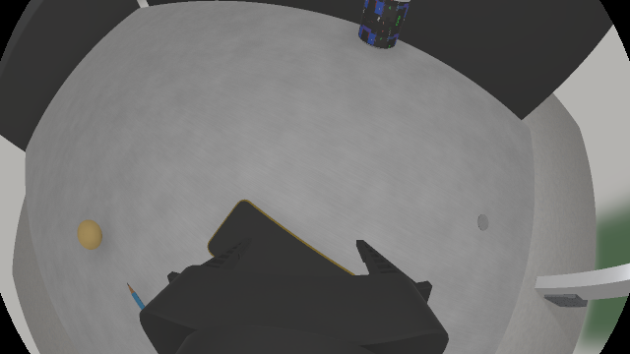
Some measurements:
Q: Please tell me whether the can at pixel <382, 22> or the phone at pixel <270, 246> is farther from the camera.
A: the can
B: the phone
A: A
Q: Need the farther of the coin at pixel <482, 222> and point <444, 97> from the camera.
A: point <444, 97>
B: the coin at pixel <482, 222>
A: A
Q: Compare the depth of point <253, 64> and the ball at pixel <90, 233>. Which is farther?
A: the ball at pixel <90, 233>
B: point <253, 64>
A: B
